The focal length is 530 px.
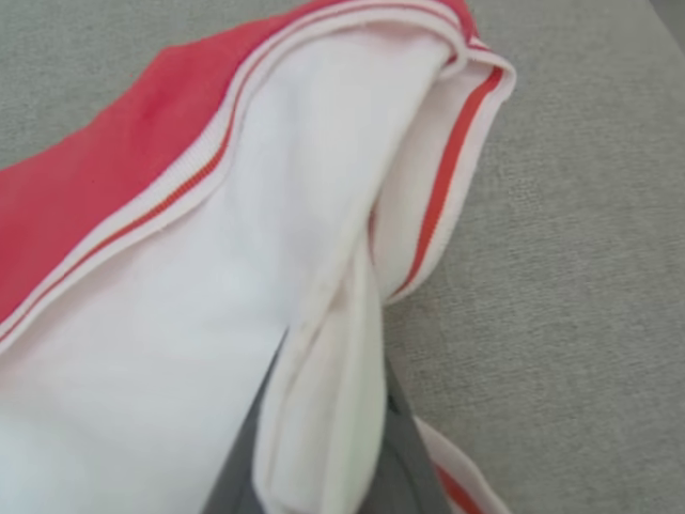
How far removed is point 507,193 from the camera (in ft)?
0.667

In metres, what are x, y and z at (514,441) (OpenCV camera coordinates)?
(0.055, 0.059, 0.168)

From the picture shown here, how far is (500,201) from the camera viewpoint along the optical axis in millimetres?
202

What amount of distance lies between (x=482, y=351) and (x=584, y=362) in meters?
0.034

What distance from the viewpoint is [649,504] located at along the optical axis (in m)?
0.161

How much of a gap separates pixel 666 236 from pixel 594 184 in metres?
0.032

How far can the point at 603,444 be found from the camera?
168mm

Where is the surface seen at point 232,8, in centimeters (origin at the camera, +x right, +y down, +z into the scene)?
(-5.5, -12.3, 25.6)

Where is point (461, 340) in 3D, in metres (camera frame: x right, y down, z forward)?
(0.040, 0.029, 0.181)

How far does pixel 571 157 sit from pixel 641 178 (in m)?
0.028

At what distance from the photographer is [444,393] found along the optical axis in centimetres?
17.4

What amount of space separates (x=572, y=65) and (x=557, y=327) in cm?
12.4

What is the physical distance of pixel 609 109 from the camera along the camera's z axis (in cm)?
22.1

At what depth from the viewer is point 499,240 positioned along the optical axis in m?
0.195

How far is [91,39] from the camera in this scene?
0.252 m

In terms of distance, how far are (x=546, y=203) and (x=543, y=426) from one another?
8.3cm

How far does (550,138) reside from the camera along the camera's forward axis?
0.214 meters

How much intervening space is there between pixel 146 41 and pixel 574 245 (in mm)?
212
